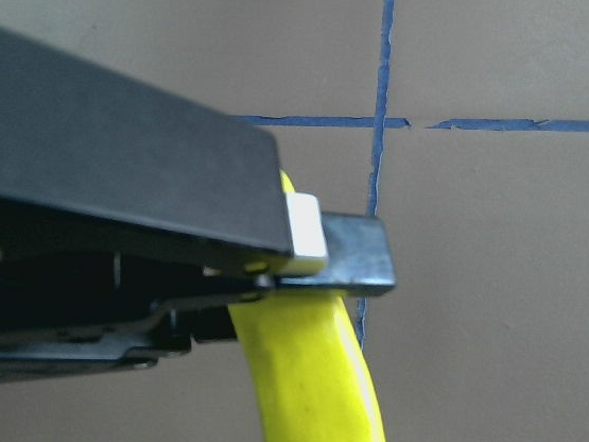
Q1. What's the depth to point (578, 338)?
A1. Point (578, 338) sits about 357 mm away.

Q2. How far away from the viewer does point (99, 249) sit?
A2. Looks like 80 mm.

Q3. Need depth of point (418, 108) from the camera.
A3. 431 mm, roughly.

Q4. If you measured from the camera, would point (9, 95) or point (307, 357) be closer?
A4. Point (9, 95), I think.

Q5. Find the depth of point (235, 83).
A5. It's 477 mm away.

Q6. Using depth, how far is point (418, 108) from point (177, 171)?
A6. Just about 379 mm.

